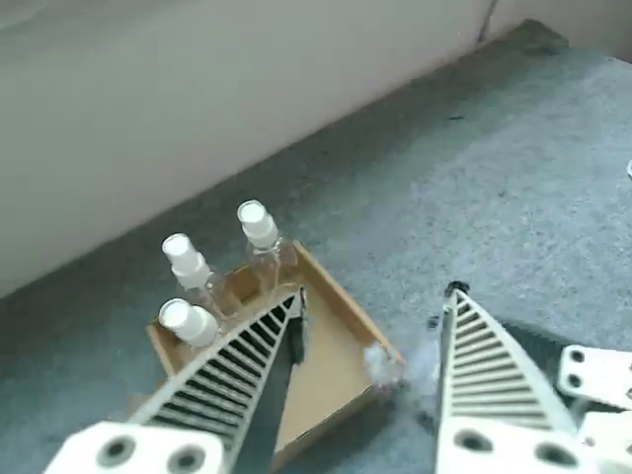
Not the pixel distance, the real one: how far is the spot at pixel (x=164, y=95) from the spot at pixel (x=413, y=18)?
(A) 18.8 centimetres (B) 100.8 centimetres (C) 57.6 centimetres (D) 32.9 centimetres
D

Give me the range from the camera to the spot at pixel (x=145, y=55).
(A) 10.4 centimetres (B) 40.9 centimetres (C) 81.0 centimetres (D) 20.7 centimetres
B

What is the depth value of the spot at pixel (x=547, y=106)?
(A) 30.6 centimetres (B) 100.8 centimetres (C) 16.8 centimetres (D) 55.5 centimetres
D

